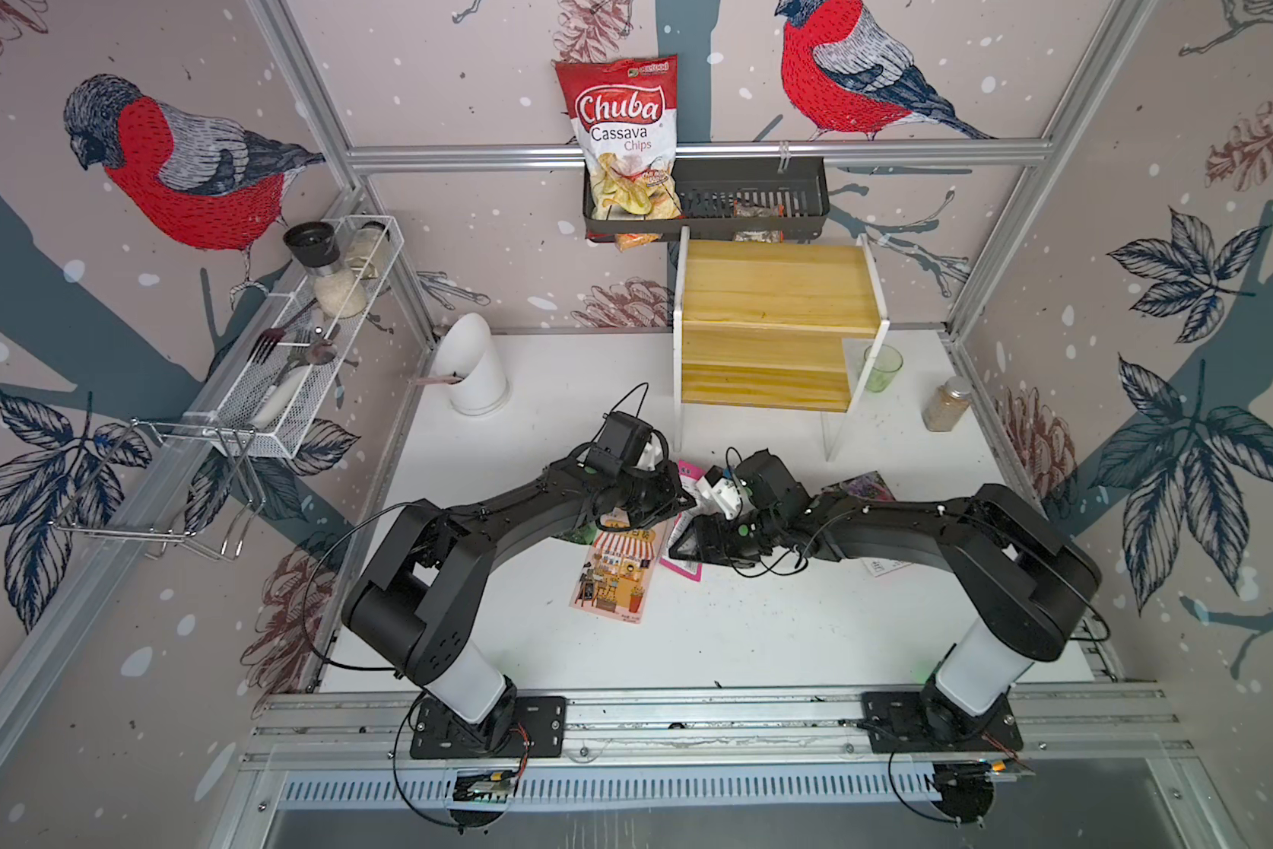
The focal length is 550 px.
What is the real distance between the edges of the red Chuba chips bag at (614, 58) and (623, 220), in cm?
23.5
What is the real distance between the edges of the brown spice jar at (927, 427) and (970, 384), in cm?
11.8
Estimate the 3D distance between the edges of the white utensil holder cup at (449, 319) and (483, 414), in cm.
19.1
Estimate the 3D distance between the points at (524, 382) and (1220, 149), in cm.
111.9
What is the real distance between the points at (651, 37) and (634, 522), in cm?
73.1
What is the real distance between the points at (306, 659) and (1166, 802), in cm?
119.8
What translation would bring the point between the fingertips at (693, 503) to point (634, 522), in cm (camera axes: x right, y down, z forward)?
-9.1, 1.4, -5.9
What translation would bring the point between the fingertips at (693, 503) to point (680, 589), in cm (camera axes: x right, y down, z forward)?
-2.2, 13.3, -0.7
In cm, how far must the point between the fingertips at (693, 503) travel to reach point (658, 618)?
17.9
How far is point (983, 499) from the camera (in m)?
0.515
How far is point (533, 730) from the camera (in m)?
0.739
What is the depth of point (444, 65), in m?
0.862
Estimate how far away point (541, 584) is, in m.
0.868
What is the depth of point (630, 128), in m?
0.843
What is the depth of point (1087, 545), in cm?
90.4
